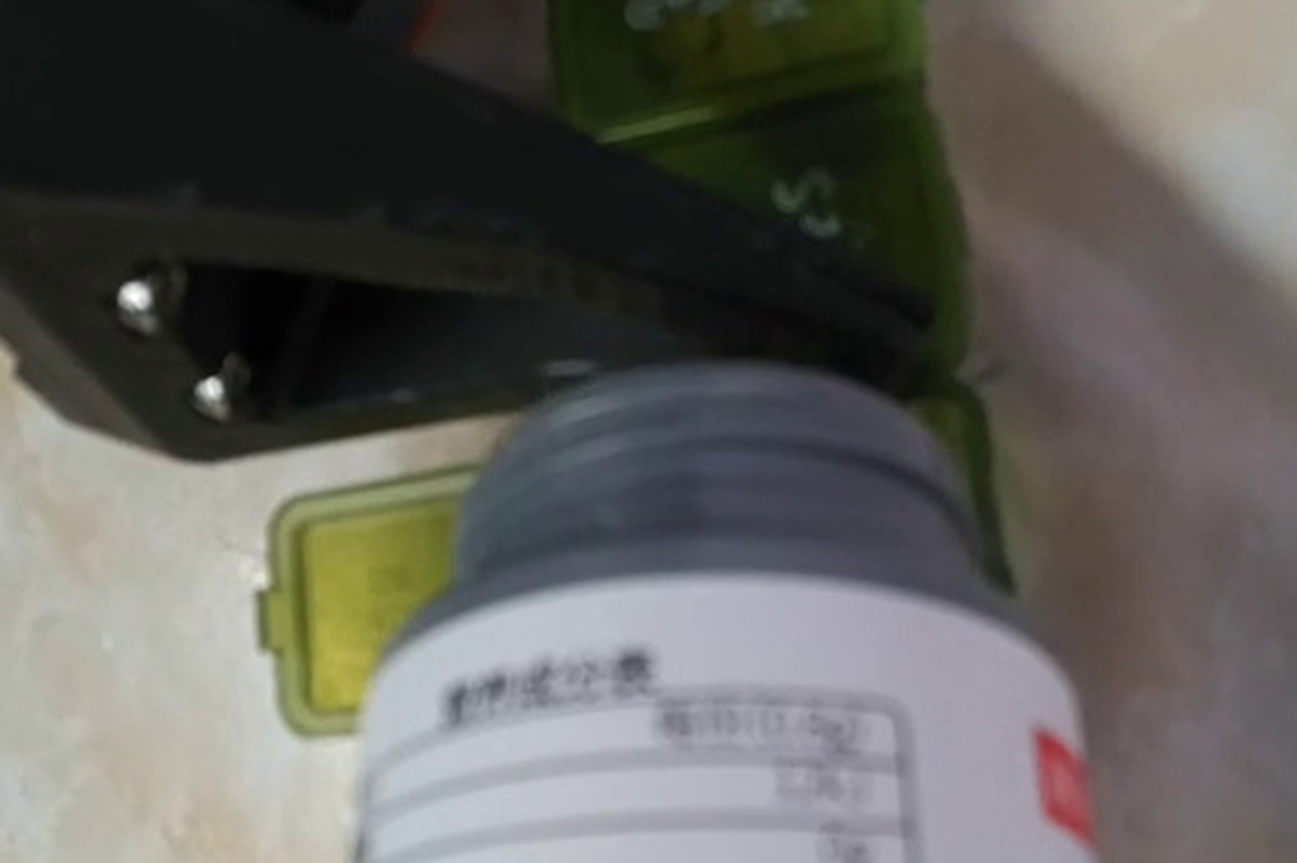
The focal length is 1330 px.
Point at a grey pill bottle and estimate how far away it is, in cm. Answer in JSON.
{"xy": [723, 770], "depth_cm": 7.2}
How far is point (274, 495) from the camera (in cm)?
17.8
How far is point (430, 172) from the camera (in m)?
0.092
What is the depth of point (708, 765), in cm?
7.2
